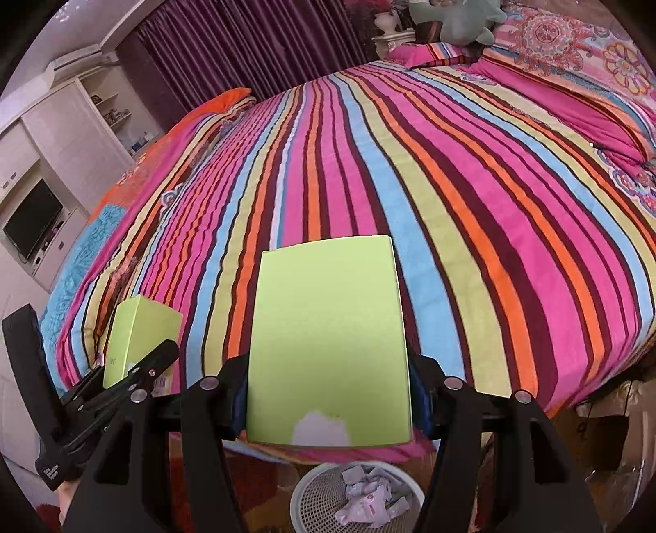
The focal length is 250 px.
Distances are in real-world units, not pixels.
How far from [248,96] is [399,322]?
1.71 meters

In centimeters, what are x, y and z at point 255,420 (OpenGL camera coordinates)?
(-2.7, -5.4, -7.5)

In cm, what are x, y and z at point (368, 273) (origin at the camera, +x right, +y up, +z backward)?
(1.4, -0.1, -9.9)

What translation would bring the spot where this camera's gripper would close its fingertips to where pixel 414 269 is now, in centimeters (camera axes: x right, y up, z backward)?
(7.5, 3.7, -9.6)

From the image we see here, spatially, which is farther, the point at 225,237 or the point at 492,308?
the point at 225,237

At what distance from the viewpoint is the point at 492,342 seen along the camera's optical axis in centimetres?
16.2

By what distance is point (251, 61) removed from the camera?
1.90 metres

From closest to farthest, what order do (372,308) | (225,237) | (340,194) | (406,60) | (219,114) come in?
1. (372,308)
2. (340,194)
3. (225,237)
4. (406,60)
5. (219,114)

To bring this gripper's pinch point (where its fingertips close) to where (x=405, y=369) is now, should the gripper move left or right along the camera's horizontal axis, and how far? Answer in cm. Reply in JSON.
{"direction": "right", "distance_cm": 2.4}

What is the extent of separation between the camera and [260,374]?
85 millimetres

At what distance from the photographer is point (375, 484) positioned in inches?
15.46

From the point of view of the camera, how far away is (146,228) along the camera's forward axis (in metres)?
0.55

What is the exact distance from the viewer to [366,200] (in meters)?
0.31

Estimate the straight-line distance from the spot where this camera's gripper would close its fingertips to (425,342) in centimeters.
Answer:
9.3

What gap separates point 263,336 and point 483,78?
86.3 cm

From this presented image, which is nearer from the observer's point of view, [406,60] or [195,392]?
[195,392]

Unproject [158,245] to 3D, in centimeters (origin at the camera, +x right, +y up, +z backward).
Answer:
(-42.3, 5.9, -50.4)

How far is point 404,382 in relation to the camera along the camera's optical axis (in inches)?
2.98

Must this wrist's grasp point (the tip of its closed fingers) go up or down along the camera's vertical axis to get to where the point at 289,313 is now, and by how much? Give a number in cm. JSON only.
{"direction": "up", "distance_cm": 2.0}

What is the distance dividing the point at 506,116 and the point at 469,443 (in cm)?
53.8

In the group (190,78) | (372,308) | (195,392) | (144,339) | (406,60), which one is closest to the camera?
(195,392)

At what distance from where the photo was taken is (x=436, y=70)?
2.039ft

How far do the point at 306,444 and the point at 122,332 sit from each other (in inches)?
6.85

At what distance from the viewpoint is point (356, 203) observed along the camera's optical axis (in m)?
0.31

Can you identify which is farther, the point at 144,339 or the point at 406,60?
the point at 406,60

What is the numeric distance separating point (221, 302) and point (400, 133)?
0.40 m

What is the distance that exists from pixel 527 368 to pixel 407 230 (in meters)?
0.18
